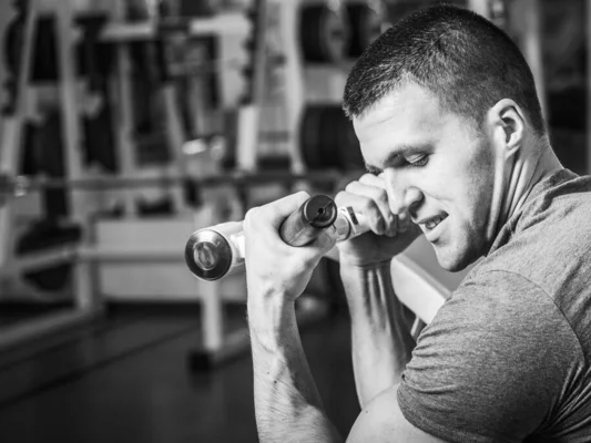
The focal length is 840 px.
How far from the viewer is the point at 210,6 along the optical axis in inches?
186

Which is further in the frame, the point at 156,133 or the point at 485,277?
the point at 156,133

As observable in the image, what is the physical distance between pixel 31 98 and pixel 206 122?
1.40m

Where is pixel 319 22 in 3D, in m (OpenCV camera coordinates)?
(0.11, -0.94, 3.96)

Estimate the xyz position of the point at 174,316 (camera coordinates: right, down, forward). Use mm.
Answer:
(-626, 491, 4367)

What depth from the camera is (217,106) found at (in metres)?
5.21

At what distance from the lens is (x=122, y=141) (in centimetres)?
454

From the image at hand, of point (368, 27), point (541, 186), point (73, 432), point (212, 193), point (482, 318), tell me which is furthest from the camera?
point (368, 27)

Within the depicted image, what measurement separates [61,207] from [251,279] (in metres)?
3.48

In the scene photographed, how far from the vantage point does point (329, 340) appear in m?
3.68

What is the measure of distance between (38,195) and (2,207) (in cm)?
122

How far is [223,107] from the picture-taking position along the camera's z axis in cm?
542

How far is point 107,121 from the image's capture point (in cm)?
440

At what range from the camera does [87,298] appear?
445 centimetres

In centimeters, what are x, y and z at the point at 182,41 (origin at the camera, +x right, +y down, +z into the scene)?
(-63, -101, 473)

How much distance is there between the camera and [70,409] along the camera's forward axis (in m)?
2.95

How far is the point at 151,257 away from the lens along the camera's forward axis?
13.9ft

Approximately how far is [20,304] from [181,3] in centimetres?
194

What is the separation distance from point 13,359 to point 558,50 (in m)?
3.95

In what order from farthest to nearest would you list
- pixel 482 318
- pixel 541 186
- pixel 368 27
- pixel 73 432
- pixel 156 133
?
pixel 156 133 > pixel 368 27 > pixel 73 432 > pixel 541 186 > pixel 482 318

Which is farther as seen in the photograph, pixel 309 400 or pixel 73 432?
pixel 73 432

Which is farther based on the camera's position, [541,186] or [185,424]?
[185,424]

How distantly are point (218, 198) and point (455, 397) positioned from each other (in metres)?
2.87
